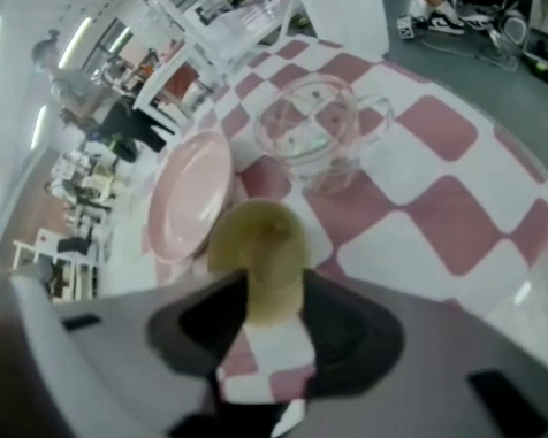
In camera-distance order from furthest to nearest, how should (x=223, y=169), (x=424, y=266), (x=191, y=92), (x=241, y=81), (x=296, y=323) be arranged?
(x=191, y=92) → (x=241, y=81) → (x=223, y=169) → (x=296, y=323) → (x=424, y=266)

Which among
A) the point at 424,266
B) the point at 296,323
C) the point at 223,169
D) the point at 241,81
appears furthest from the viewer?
the point at 241,81

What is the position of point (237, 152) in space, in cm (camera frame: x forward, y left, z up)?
(27.4, 6.3, 11.3)

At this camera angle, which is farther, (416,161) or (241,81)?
(241,81)

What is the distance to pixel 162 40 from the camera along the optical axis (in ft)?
7.749

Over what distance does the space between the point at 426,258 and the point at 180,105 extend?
2.213m

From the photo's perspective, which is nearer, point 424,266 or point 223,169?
point 424,266

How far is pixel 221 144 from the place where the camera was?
0.873 feet

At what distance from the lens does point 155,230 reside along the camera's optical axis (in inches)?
12.52

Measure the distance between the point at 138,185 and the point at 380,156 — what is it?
3289 mm

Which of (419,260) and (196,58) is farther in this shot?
(196,58)

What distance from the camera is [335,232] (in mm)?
170

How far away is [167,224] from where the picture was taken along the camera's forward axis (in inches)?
13.03

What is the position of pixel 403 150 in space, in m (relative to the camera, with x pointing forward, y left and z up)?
(0.145, -0.136, 0.067)

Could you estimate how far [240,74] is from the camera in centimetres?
35.0

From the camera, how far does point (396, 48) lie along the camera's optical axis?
46.4cm

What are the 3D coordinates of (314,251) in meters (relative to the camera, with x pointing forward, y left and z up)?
(0.178, -0.042, -0.034)

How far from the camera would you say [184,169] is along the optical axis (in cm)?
34.3

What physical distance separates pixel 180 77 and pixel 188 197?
220.8cm

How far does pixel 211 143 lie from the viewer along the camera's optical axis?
0.957 feet

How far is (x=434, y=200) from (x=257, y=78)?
1.305 ft

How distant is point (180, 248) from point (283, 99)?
282mm

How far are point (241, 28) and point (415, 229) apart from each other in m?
1.266
